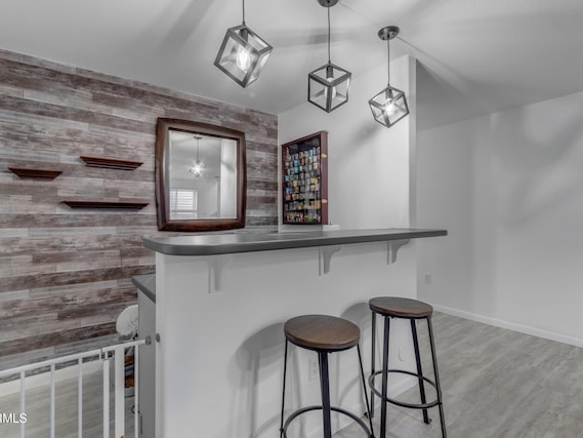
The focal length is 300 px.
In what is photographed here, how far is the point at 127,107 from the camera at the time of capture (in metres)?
2.73

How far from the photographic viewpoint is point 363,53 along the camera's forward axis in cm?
236

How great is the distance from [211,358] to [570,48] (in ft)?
10.3

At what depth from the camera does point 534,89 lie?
2.94 m

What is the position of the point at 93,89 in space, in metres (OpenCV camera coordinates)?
(-1.71, -1.11, 2.56)

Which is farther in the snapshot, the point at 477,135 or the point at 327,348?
the point at 477,135

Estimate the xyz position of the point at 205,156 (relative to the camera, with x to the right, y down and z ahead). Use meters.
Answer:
(-0.90, -0.65, 3.15)

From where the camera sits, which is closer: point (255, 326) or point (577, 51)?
point (255, 326)

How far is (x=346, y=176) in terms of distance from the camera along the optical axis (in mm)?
2916

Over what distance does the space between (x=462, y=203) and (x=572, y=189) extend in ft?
3.30

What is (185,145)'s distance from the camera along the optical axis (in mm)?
3030

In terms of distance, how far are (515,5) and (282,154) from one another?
2421mm

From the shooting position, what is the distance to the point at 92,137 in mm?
2559

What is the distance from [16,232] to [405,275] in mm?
2953

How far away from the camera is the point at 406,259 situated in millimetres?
2291

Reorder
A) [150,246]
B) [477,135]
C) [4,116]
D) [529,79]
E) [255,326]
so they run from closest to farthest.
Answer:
[150,246], [255,326], [4,116], [529,79], [477,135]

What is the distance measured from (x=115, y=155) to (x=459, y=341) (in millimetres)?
3762

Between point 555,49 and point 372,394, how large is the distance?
2.73 meters

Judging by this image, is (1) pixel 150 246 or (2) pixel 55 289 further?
(2) pixel 55 289

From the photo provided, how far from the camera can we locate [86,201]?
2.46 meters

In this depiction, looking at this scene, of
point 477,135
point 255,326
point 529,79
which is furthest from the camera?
point 477,135

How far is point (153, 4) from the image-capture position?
1809 millimetres

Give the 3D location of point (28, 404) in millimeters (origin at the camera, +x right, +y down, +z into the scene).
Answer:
(-1850, 1301, 2074)
